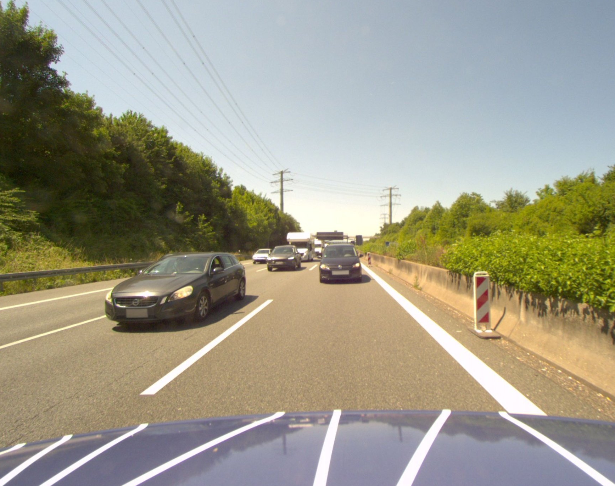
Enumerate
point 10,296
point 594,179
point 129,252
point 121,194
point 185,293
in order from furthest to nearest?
point 594,179 > point 121,194 > point 129,252 > point 10,296 > point 185,293

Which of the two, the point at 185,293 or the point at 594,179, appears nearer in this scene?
the point at 185,293

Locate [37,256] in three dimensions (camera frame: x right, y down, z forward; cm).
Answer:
(-1448, 74, 1907)

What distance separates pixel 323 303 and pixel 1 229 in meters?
19.0

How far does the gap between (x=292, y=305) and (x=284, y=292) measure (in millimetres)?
2591

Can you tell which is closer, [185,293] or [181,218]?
[185,293]

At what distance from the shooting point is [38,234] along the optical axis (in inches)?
834

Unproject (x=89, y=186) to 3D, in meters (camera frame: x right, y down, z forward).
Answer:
(-17.85, -4.63, 28.86)

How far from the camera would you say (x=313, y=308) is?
8.57 metres

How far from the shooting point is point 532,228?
4054 cm

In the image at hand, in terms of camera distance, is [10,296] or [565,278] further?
[10,296]

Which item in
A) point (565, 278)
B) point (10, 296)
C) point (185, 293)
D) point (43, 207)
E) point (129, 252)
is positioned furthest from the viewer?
point (129, 252)

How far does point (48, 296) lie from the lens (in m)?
13.4

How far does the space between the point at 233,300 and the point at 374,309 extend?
381cm

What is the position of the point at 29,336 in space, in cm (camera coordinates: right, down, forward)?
(-546, 188, 695)

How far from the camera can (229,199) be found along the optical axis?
50.9 metres

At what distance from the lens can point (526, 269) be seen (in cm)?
453

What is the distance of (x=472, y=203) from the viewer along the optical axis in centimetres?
6875

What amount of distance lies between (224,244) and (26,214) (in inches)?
1007

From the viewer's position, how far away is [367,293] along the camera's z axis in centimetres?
1086

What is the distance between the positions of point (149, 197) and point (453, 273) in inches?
1458

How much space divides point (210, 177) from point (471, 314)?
5198 cm

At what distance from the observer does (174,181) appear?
43032mm
